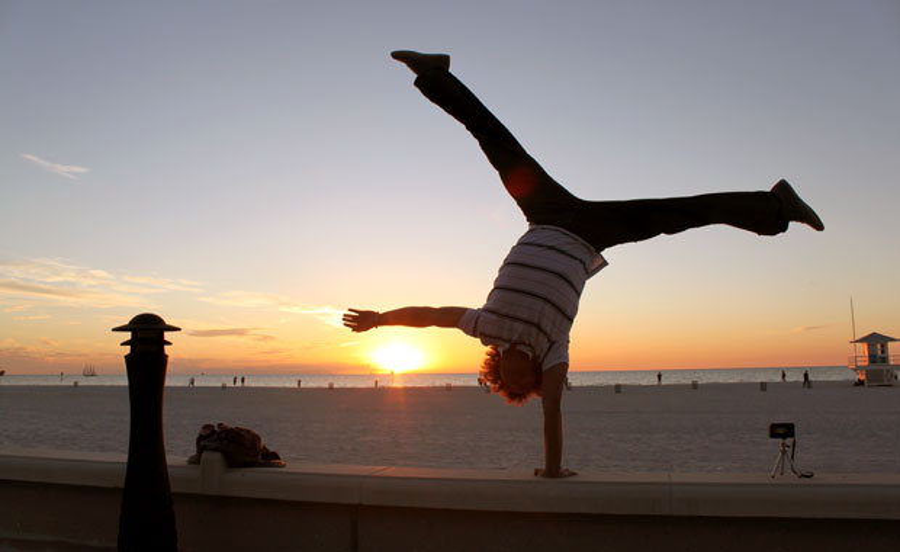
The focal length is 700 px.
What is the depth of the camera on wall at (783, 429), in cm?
420.3
